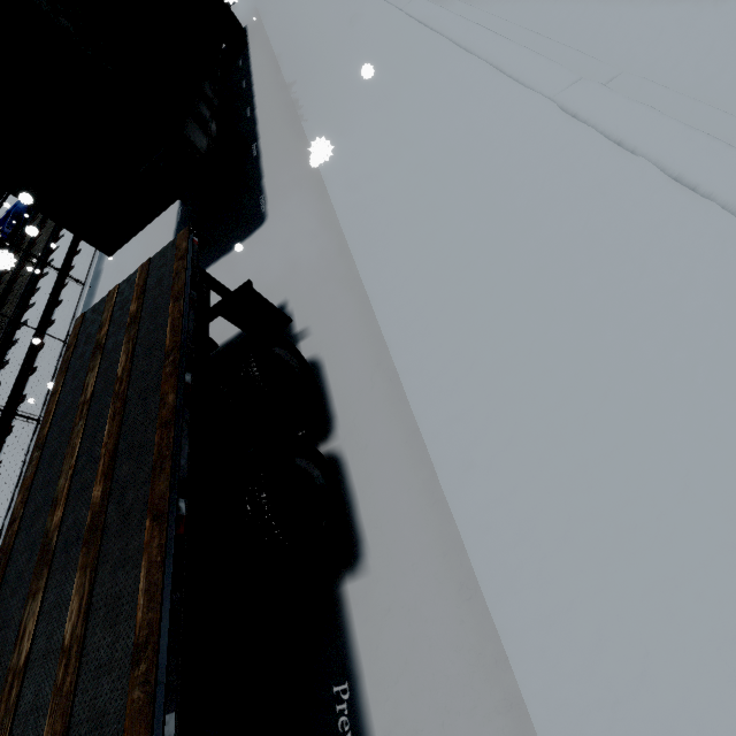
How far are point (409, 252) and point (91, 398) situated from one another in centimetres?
336

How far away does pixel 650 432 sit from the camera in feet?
6.95

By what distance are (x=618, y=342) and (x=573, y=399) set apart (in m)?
0.49

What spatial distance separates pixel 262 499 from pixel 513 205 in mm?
3254

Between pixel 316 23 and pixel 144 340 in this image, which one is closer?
pixel 144 340

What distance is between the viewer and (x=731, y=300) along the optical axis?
2203 millimetres

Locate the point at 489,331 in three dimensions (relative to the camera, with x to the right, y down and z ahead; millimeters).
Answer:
(963, -288, 2922)

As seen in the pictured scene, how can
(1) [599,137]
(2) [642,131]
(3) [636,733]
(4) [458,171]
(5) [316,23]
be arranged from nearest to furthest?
(3) [636,733]
(2) [642,131]
(1) [599,137]
(4) [458,171]
(5) [316,23]

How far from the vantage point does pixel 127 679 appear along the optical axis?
5.98ft

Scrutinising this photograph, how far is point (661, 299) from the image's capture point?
7.86ft

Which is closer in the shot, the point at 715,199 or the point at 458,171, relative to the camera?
the point at 715,199

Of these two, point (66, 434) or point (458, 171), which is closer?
point (66, 434)

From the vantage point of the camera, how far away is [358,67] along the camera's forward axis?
657 centimetres

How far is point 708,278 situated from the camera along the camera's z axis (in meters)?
2.31

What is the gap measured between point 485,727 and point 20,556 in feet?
11.6

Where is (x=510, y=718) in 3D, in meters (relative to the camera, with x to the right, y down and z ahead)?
(0.86, 2.13, 2.24)

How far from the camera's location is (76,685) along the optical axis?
1.96 meters

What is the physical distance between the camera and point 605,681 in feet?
5.84

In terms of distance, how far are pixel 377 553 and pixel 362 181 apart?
14.3 feet

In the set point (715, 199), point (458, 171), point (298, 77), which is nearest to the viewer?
point (715, 199)

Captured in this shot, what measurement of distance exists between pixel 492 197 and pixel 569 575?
10.4ft

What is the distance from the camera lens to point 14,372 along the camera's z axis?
902 centimetres

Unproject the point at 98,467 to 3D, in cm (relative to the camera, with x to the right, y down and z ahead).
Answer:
(-206, 76, 281)
